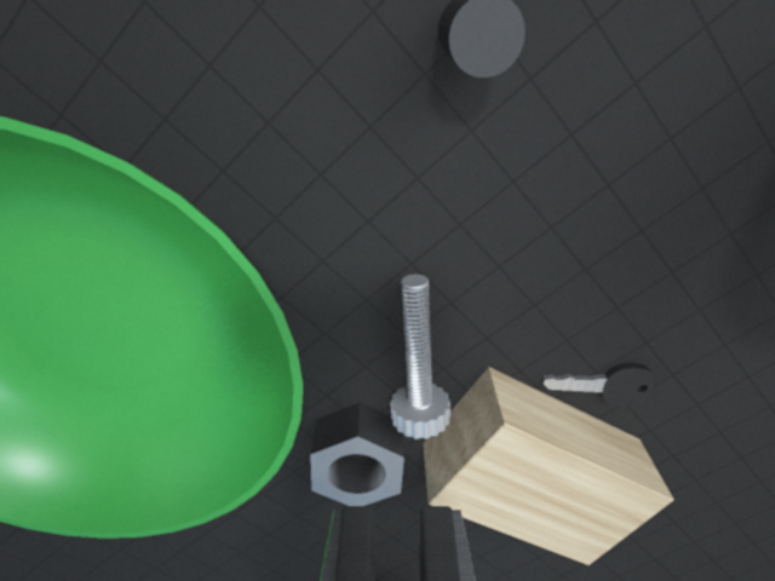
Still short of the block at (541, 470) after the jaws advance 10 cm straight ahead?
nope

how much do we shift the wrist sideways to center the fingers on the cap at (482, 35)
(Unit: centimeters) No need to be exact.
2 cm right

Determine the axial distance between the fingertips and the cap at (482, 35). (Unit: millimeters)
around 70 mm

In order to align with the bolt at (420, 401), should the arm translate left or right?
right

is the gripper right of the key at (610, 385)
nope

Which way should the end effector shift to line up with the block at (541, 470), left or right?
right

